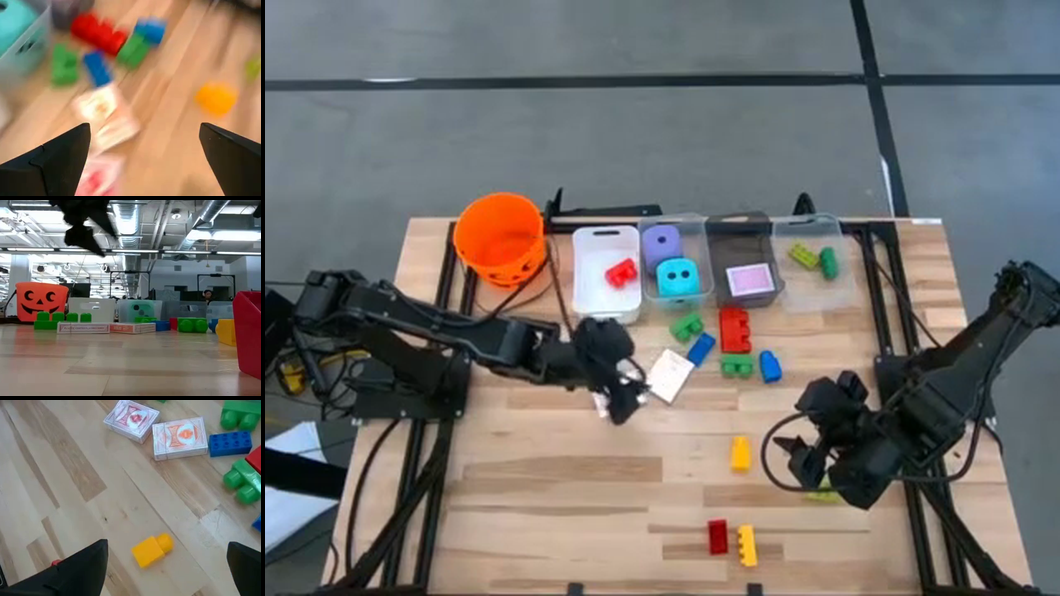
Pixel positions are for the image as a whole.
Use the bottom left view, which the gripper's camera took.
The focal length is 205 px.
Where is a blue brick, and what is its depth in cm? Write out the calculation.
Location: (230, 443)
Opposite edges: (208, 446), (251, 441)
Apparent span = √((251 - 208)² + (446 - 441)²) = 43 px
Actual span ≈ 6.7 cm
Distance = focal length × actual span / apparent span = 205 × 6.7 / 43 = 31.9 cm
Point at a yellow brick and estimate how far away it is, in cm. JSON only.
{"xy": [152, 551], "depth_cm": 28.7}
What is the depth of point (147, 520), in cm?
33.5
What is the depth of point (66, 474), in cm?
39.4
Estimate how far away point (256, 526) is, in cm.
29.2
